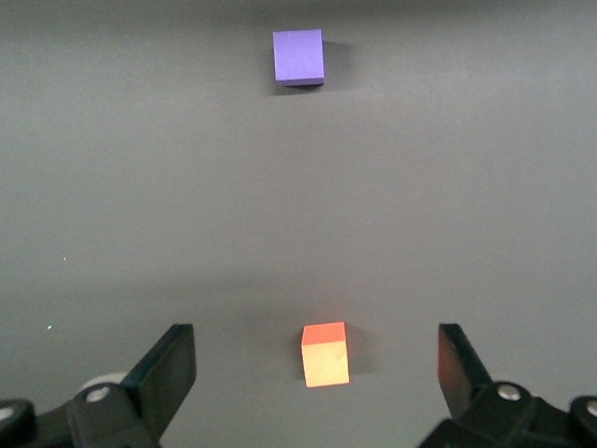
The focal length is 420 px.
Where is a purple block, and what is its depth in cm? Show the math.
Position in the image: (299, 55)
Endpoints: (297, 30), (300, 84)
Span in pixels = sqrt((300 - 297)**2 + (84 - 30)**2) = 54 px
Actual span ~ 6.8 cm
Distance = focal length * actual span / span in pixels = 420 * 6.8 / 54 = 52.9 cm
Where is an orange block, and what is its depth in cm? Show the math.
Position in the image: (323, 353)
Endpoints: (322, 323), (327, 386)
Span in pixels = sqrt((327 - 322)**2 + (386 - 323)**2) = 63 px
Actual span ~ 8.7 cm
Distance = focal length * actual span / span in pixels = 420 * 8.7 / 63 = 58.0 cm
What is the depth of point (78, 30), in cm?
57.5
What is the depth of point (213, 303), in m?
0.63
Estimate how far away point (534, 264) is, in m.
0.62
